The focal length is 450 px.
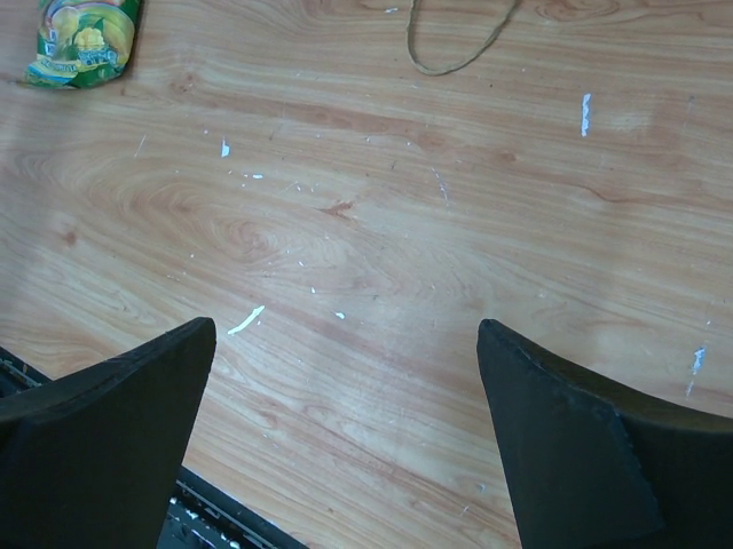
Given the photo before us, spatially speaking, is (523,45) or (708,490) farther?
(523,45)

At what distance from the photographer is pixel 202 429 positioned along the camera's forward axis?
307 millimetres

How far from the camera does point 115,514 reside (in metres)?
0.091

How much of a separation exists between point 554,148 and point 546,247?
59 millimetres

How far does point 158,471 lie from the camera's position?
11.0 cm

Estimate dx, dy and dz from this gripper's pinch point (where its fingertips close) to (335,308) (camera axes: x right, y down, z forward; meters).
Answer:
(-0.012, 0.004, 0.139)

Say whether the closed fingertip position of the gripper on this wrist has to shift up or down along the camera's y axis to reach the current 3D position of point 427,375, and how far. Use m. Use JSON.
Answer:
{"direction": "down", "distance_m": 0.041}

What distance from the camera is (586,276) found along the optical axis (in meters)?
0.237

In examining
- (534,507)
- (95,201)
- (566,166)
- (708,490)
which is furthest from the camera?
(95,201)

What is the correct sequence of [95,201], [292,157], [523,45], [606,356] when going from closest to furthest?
[606,356]
[523,45]
[292,157]
[95,201]

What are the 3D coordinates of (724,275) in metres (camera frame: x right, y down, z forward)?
(0.177, 0.002, 0.215)

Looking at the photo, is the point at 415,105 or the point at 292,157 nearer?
the point at 415,105

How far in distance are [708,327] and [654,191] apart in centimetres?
7.3

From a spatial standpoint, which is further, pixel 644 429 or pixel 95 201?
pixel 95 201

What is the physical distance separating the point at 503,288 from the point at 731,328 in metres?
0.106

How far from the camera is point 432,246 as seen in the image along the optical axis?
272mm

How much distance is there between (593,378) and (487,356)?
0.047 metres

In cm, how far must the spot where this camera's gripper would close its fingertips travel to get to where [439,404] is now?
12.8

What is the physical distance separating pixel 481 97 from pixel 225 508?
314 mm

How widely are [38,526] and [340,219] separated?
24.2cm

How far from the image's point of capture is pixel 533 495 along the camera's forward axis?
103 millimetres

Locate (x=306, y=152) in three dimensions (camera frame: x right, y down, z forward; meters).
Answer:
(-0.041, -0.085, 0.318)

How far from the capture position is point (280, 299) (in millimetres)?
304

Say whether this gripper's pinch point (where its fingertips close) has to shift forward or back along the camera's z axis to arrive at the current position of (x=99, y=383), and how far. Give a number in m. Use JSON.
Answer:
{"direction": "back", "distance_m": 0.060}

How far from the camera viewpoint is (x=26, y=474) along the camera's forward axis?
67 millimetres

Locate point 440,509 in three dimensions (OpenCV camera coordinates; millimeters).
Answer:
(42, 131, 243)

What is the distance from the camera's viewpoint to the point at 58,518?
0.075 meters
